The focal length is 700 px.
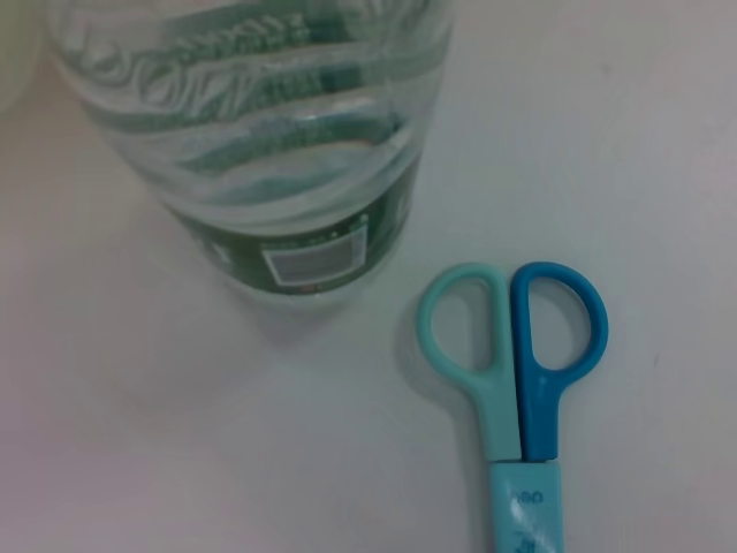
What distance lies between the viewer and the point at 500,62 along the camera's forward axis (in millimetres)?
223

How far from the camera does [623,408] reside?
20.0 cm

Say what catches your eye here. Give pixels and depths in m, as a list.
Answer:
- bottle [255, 138]: 0.098 m
- handles [523, 381]: 0.195 m

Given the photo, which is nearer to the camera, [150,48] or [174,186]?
[150,48]

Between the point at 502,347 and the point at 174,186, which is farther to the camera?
the point at 502,347

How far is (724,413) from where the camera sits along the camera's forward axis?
20.0 centimetres

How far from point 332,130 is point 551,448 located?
0.126m

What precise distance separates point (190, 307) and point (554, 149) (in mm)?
120

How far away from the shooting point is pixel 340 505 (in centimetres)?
19.4

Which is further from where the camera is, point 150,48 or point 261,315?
point 261,315

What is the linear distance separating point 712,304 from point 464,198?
0.255 ft

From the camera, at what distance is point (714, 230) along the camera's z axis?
0.692 feet

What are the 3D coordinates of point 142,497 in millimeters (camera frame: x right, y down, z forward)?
(-60, 60, 194)

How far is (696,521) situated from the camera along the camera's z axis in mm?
193

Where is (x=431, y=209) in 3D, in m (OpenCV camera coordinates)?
(0.021, -0.021, 0.212)

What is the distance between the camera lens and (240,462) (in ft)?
0.644

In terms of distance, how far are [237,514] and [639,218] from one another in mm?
145

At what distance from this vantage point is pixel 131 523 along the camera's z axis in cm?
19.3
